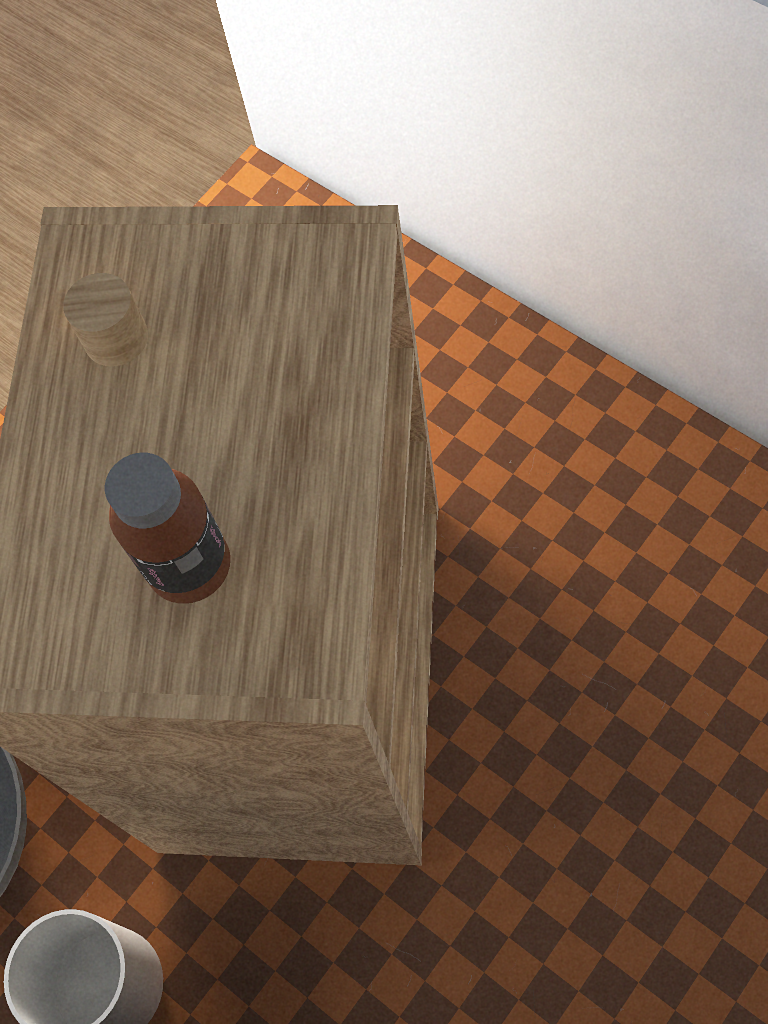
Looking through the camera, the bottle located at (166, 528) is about 22.8 inches away.
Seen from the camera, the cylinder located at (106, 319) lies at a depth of 26.5 inches.
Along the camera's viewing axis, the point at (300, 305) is 27.8 inches out.
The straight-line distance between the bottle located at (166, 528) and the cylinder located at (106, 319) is 5.8 inches.
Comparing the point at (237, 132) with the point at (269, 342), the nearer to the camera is the point at (269, 342).
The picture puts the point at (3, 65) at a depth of 88.1 inches.
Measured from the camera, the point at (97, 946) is 38.5 inches away.
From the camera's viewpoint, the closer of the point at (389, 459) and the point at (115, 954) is the point at (389, 459).
